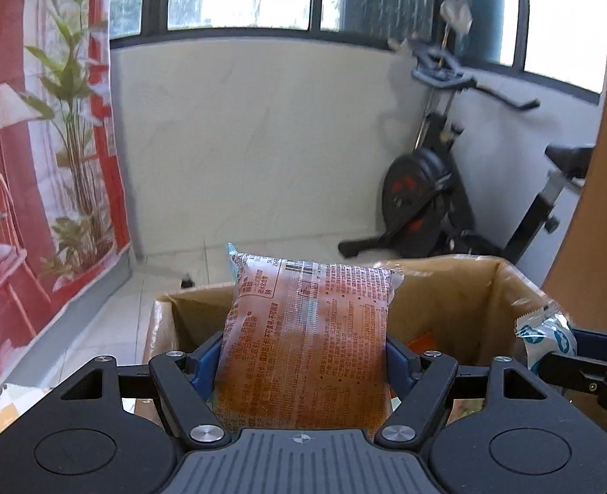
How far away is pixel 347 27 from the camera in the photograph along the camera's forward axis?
1336 millimetres

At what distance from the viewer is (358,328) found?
0.117m

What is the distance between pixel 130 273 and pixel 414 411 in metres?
1.462

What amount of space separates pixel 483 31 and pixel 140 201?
1.877m

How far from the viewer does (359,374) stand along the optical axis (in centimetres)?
11.1

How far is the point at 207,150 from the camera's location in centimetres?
133.2

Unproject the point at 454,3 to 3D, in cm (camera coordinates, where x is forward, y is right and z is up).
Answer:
(117.7, 76.5, 125.4)

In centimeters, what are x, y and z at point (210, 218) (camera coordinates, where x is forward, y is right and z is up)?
(150.0, -44.1, 13.8)

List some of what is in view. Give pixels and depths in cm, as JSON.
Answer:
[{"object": "cardboard box", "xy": [448, 297], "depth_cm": 25.5}, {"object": "orange snack packet", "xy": [309, 341], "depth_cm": 11.3}]

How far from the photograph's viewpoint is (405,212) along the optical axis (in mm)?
1381

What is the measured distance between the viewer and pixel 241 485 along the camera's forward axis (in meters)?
0.043

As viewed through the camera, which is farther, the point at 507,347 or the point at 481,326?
the point at 481,326

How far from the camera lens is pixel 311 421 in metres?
0.105

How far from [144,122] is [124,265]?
0.604 metres

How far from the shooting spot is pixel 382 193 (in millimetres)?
1585

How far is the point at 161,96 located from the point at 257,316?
4.409 feet

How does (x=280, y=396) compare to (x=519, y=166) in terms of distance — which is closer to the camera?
(x=280, y=396)

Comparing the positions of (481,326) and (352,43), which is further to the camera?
(352,43)
